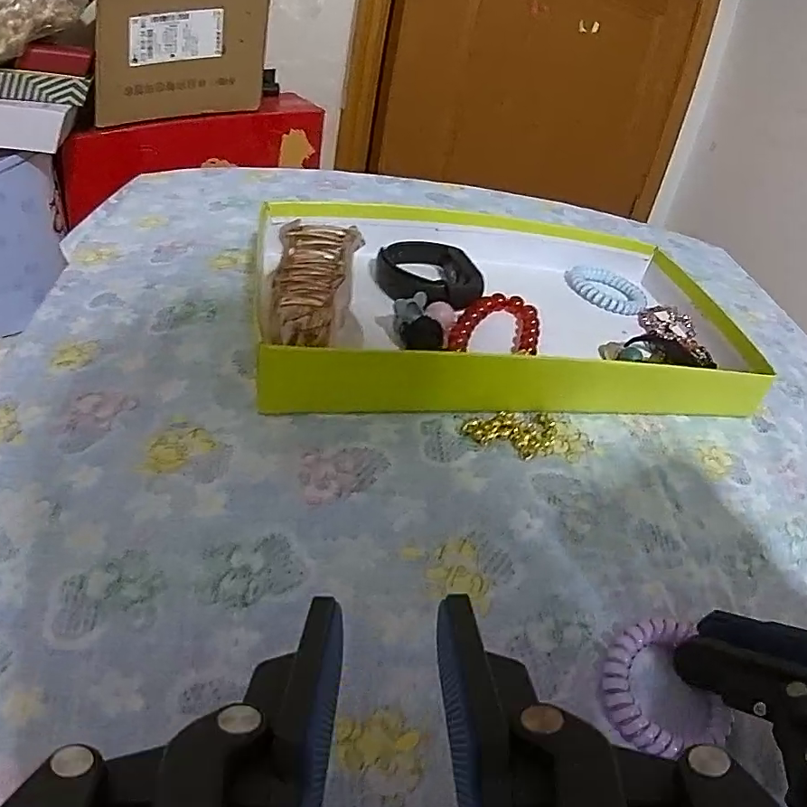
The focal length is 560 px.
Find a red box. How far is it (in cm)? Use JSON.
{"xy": [282, 130], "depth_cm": 71.1}
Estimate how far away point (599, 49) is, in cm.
88.5
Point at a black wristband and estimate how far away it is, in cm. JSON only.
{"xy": [463, 286], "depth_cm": 27.9}
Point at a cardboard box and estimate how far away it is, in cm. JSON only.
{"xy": [181, 28], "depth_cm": 53.3}
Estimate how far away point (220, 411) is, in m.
0.22
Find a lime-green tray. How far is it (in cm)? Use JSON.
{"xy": [296, 380], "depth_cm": 20.9}
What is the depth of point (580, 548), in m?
0.20
